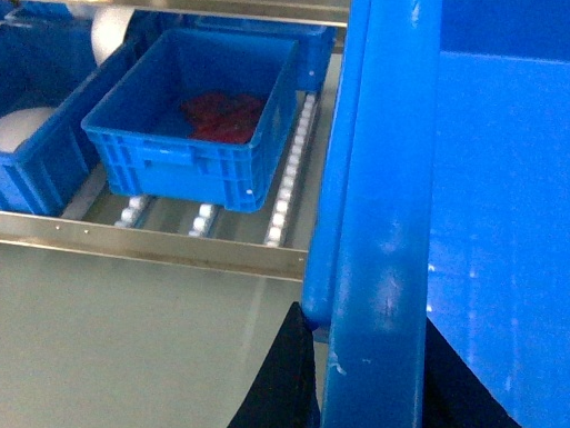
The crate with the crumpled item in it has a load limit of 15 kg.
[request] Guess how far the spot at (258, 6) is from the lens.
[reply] It's 534 mm away.
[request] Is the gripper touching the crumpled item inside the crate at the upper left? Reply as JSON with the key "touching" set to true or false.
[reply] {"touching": false}
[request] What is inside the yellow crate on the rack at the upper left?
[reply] The crate is blue, with a crumpled red item inside.
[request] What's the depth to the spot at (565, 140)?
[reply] Depth: 252 mm.
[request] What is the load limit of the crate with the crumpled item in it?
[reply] The crate's load limit is 15 kg.
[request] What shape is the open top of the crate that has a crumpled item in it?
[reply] Roughly rectangular
